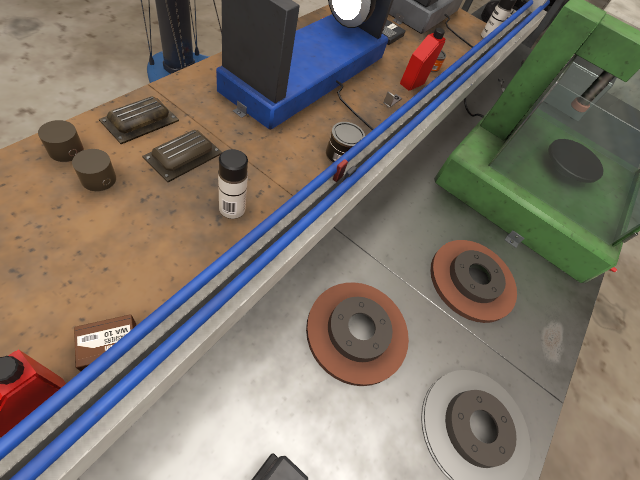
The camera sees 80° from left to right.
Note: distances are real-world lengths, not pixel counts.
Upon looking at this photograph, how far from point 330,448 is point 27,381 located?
1.729 feet

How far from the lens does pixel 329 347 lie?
2.742 ft

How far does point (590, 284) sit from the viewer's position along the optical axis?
1.119 meters

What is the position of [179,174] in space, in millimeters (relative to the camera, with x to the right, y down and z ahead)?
(-377, -176, 1019)

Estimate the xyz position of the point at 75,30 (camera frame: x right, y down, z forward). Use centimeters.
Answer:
(-168.8, -144.7, 262.2)

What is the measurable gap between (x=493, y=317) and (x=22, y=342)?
104.3 centimetres

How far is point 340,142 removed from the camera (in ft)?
3.591

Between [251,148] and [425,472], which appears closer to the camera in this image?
[425,472]

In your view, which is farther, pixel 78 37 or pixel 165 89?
pixel 78 37

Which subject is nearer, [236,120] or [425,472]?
[425,472]

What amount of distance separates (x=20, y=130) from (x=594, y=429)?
3.346 m

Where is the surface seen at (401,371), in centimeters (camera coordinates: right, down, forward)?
(18.4, 29.8, 85.9)

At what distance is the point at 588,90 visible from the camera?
1011 millimetres

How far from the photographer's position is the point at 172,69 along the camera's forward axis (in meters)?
2.155

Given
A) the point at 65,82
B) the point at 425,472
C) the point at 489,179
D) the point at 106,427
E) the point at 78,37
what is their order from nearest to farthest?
1. the point at 106,427
2. the point at 425,472
3. the point at 489,179
4. the point at 65,82
5. the point at 78,37

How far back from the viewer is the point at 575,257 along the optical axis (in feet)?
3.480

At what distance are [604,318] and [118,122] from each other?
8.612 feet

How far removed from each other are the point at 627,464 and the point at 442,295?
5.424 feet

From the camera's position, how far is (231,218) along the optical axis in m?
0.979

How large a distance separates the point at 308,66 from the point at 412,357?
964mm

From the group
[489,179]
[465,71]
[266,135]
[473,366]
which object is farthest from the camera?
[465,71]

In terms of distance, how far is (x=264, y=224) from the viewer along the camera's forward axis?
0.742m

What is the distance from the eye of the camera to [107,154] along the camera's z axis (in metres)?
0.932
